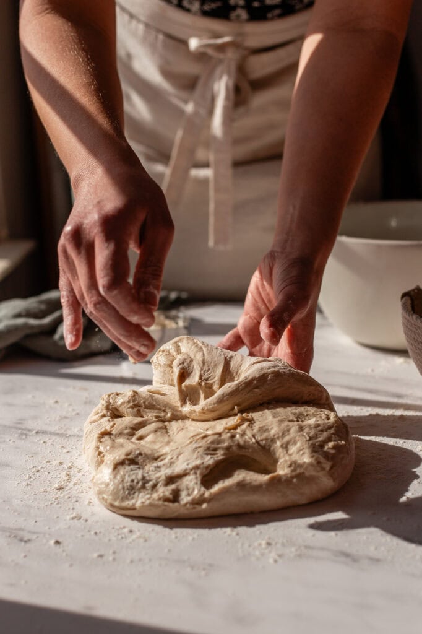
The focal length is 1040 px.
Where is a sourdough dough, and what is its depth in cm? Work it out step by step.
Location: (216, 438)
Endpoints: (83, 443), (348, 431)
Apparent size = √((348 − 83)² + (443 − 431)²) = 265 px
Real size ≈ 26.0 cm
Depth = focal length × real size / apparent size = 1040 × 26.0 / 265 = 102.0 cm
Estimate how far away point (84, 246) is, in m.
0.949
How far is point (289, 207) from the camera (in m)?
1.178
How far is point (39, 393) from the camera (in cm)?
127.3
